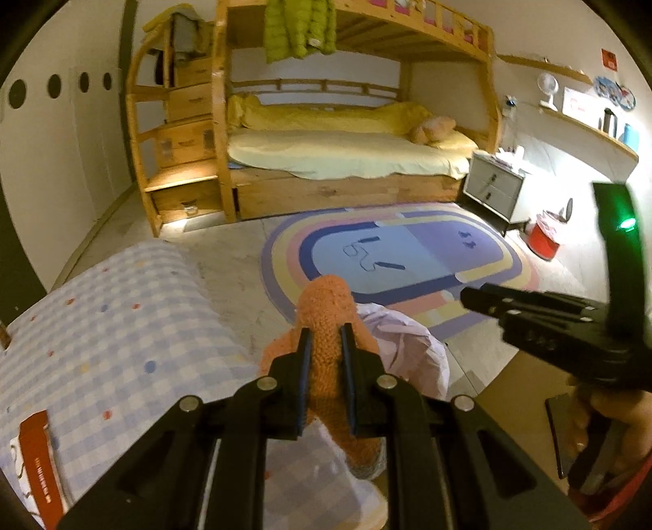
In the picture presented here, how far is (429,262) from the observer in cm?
103.0

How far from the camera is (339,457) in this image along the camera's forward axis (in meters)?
0.169

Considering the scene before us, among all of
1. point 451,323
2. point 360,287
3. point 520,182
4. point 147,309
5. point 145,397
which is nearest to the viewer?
point 145,397

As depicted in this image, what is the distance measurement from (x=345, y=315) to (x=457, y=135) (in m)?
2.158

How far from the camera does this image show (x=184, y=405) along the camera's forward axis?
6.2 cm

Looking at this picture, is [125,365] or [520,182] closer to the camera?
[125,365]

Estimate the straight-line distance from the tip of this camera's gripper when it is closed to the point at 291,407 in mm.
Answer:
63

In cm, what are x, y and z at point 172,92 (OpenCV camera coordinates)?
(-105.2, -126.6, 114.2)

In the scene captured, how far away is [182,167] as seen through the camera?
3.872 ft

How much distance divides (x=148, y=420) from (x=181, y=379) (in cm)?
5.1

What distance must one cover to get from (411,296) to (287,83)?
7.485 feet

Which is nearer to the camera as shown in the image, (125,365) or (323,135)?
(125,365)

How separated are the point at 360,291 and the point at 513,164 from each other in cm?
142.4

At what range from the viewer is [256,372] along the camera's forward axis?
0.750 feet

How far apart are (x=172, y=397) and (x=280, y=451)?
0.326ft

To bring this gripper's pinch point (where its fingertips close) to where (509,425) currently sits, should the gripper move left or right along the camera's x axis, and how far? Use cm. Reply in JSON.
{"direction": "right", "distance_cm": 27.5}

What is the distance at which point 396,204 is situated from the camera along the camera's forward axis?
146.1 cm

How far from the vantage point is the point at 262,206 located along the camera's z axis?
3.985 feet

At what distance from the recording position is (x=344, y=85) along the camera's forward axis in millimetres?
2029

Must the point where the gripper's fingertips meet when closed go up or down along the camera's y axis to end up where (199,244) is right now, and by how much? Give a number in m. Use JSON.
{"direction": "up", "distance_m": 0.184}

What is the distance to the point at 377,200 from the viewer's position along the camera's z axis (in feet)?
4.577

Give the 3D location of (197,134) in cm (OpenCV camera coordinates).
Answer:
(-74.2, -82.2, 115.1)

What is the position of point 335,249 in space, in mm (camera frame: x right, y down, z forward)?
(42, -112, 1064)

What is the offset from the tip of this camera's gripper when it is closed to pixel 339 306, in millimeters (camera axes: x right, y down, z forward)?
(8, -19, 3)

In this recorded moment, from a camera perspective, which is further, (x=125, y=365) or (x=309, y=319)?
(x=125, y=365)

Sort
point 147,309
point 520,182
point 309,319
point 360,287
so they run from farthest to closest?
1. point 520,182
2. point 360,287
3. point 147,309
4. point 309,319

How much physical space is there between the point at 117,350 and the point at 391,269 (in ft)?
3.066
